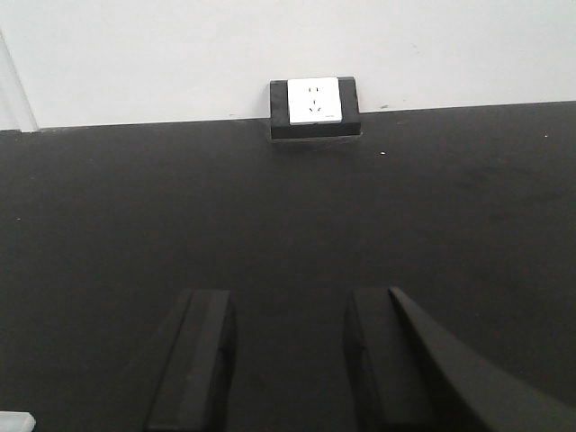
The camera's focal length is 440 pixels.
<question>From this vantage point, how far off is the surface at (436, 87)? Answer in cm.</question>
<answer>79.1 cm</answer>
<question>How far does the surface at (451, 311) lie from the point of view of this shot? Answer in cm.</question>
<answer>42.9 cm</answer>
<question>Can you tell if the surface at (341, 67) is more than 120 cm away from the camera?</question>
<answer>no</answer>
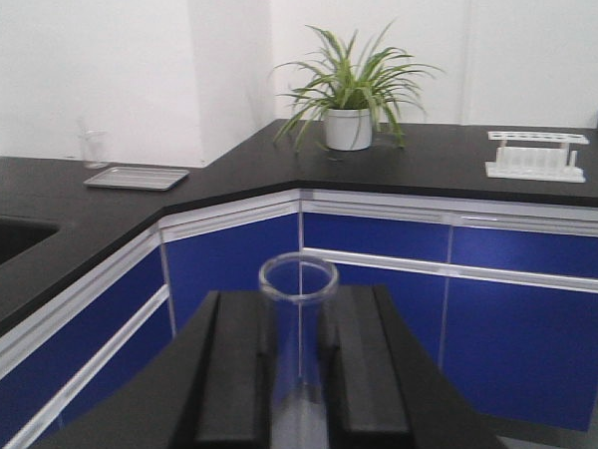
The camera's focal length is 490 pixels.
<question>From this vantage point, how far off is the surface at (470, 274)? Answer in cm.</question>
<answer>128.8 cm</answer>
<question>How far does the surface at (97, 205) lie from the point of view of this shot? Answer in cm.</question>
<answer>113.7 cm</answer>
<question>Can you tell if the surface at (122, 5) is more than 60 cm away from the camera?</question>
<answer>yes</answer>
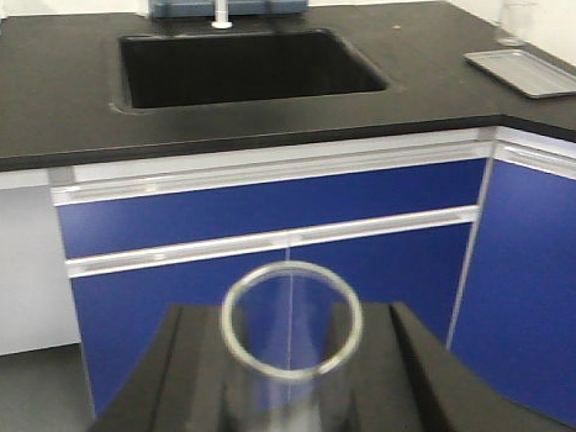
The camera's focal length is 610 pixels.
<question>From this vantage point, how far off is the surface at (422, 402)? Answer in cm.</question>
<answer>9.4 cm</answer>
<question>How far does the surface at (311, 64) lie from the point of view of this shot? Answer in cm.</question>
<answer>152.0 cm</answer>
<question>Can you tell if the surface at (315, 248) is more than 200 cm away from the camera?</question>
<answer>no</answer>
